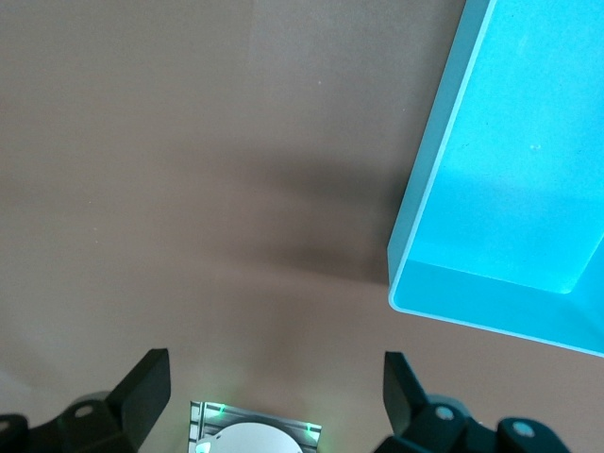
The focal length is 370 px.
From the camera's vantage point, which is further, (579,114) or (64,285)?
(64,285)

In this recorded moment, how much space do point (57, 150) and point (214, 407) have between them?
401mm

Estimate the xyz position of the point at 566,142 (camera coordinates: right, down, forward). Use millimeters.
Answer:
(262, -85, 361)

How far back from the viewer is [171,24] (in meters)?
0.35

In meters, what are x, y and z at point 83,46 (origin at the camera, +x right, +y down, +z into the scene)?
(-0.224, -0.184, 0.367)

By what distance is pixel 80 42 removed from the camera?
1.202ft

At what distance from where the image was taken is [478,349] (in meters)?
0.46

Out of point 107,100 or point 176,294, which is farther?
point 176,294

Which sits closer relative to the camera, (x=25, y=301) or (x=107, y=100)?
(x=107, y=100)

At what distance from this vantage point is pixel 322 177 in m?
0.40

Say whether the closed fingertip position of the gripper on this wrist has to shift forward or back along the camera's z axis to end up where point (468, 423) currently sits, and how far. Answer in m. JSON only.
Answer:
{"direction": "back", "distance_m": 0.061}

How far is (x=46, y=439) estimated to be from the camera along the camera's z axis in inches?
3.97

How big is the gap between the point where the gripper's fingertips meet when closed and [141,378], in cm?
6.0

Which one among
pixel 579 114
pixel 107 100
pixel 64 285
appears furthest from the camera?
pixel 64 285

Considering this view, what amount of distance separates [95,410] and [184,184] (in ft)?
1.08

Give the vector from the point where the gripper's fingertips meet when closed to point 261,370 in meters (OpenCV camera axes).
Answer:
(-0.047, 0.136, 0.336)

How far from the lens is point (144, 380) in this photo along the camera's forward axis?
0.13 m

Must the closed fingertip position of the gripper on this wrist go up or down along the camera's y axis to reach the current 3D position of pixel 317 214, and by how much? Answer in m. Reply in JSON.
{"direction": "up", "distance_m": 0.075}

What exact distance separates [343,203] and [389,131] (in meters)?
0.09

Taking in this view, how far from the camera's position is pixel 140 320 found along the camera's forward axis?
19.13 inches

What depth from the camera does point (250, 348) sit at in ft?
1.60

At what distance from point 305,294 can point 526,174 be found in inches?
10.91

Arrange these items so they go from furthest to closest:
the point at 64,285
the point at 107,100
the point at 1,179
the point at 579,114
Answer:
the point at 64,285, the point at 1,179, the point at 107,100, the point at 579,114

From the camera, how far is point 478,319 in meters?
0.34

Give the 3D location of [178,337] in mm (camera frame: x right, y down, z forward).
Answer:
(-169, 148, 491)

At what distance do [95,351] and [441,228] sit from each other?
1.616ft

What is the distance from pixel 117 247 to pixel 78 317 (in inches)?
5.21
